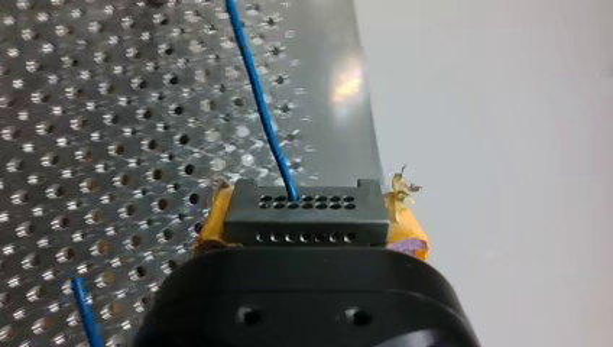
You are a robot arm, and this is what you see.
depth of the spot at column 438, row 104
Use cm. Just the number.
Answer: 32.0
I want to know how far the spot at column 356, row 136 is from the camera. Use cm. Just the number.
Answer: 30.7
What's the z-distance of the spot at column 182, row 110 from the camera (cm)? Just the number.
Answer: 29.0
